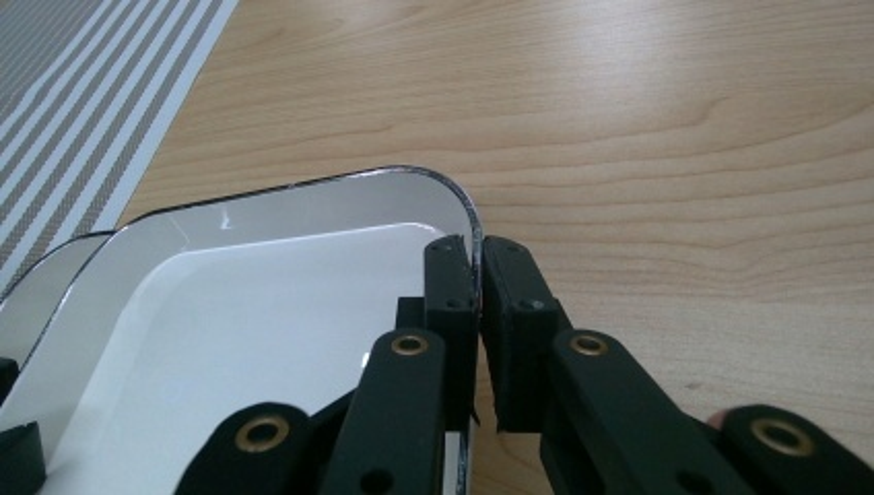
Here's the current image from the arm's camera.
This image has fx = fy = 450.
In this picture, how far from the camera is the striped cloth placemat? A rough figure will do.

around 12 inches

